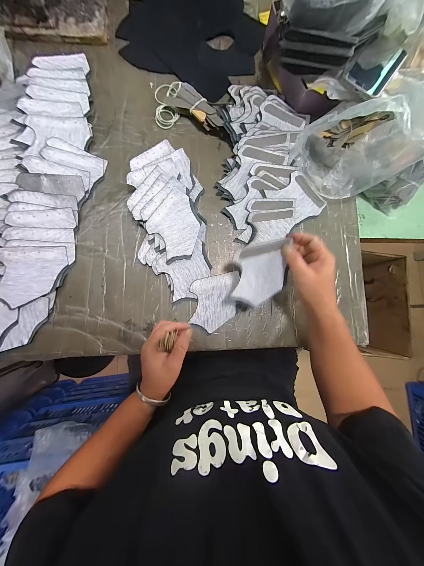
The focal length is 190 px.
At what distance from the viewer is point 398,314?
578 millimetres

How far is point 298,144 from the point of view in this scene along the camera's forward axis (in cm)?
37.3

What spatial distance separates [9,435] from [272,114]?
3.953 feet

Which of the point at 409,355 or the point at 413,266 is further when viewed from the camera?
the point at 413,266

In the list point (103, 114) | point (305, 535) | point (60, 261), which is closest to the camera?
point (305, 535)

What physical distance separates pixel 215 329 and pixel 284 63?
0.512 m

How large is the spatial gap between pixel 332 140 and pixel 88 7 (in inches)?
23.91

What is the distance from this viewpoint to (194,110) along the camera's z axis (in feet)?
1.296

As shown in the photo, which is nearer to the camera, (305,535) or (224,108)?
(305,535)

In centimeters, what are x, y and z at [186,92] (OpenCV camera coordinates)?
(-5.4, -39.8, 39.6)

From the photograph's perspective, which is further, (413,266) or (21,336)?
(413,266)

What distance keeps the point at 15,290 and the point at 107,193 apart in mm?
247

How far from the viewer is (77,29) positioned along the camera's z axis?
1.353ft

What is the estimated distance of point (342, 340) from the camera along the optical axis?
0.975 feet

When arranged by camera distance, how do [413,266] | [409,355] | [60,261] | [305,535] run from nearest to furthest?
[305,535] < [60,261] < [409,355] < [413,266]

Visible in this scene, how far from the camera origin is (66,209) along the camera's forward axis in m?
0.368

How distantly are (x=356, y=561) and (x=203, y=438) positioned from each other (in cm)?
14.9

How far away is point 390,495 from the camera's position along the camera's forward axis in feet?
0.580

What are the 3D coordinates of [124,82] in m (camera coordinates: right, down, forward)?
(-0.193, -0.445, 0.420)

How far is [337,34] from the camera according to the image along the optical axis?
1.067ft

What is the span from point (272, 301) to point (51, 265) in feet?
1.418

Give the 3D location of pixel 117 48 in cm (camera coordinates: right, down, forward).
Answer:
(-21.1, -52.6, 42.5)

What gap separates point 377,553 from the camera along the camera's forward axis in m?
0.143
